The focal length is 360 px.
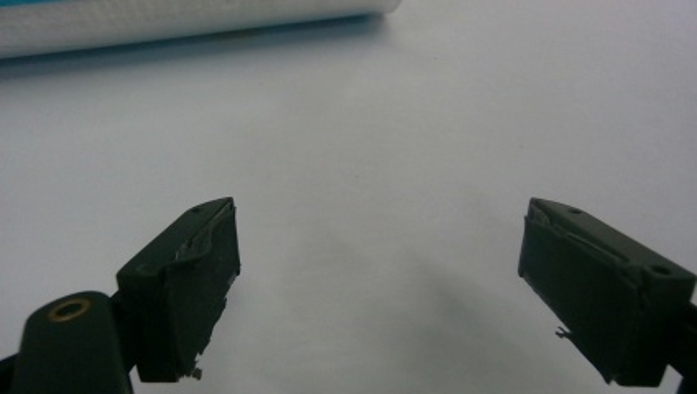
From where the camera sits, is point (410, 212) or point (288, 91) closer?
point (410, 212)

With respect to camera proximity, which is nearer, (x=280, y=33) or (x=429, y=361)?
(x=429, y=361)

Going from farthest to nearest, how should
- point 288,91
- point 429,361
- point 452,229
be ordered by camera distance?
1. point 288,91
2. point 452,229
3. point 429,361

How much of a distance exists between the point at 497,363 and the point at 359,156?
8.7 centimetres

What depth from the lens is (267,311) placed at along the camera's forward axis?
11.4 cm

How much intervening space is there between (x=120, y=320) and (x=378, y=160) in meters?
0.104

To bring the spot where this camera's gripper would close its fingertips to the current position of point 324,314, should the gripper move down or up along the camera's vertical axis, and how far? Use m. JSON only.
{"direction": "down", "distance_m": 0.032}

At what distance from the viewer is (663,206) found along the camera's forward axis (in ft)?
0.481

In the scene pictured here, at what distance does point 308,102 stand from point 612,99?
0.483 ft

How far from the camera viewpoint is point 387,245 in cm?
12.8

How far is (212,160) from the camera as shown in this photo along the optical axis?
138 millimetres

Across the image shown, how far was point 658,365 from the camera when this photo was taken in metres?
0.064

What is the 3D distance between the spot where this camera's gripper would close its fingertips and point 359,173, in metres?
0.032

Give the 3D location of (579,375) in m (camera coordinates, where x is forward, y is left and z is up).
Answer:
(0.114, -0.074, -0.057)

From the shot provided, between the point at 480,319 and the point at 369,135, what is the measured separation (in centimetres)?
8.1

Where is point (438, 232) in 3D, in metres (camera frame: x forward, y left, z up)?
(0.132, -0.033, -0.013)

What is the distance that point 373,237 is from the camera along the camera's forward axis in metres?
0.129

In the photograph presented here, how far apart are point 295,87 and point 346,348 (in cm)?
10.9

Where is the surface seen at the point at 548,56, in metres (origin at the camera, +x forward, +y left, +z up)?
(0.182, -0.103, 0.072)

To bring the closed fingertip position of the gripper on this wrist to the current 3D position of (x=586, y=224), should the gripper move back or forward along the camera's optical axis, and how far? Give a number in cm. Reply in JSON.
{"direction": "back", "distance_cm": 3.6}

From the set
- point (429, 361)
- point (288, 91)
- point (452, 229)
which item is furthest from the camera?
point (288, 91)

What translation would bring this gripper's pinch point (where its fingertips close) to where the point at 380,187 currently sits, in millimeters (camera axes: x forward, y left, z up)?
(26, -4, 10)

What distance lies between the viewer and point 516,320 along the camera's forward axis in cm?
12.0

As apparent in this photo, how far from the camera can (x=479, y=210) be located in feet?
0.451

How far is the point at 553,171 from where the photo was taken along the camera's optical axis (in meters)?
0.149

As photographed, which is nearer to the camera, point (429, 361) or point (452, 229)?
point (429, 361)

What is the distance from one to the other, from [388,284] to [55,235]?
0.114 metres
